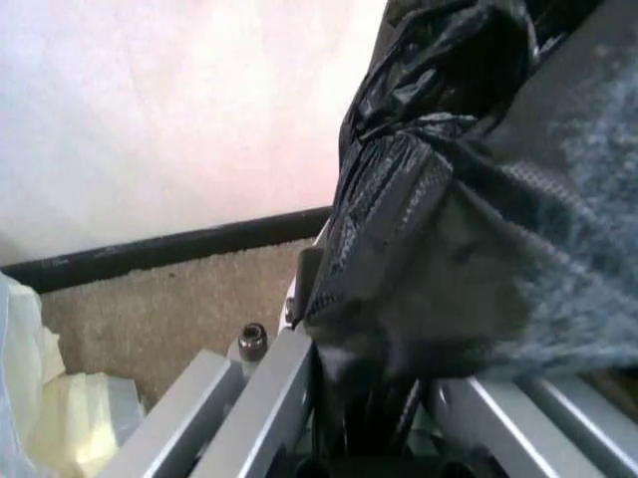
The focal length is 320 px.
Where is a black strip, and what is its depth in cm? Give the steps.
Pixel: (81, 268)
Endpoints: (164, 236), (170, 263)
Size in pixels = √((170 - 164)² + (263 - 236)²) = 28 px
Physical size ≈ 4.2 cm
Depth = focal length · physical size / size in pixels = 320 · 4.2 / 28 = 48.0 cm
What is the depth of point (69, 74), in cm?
31.1
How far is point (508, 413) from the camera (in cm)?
6.3
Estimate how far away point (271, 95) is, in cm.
39.3
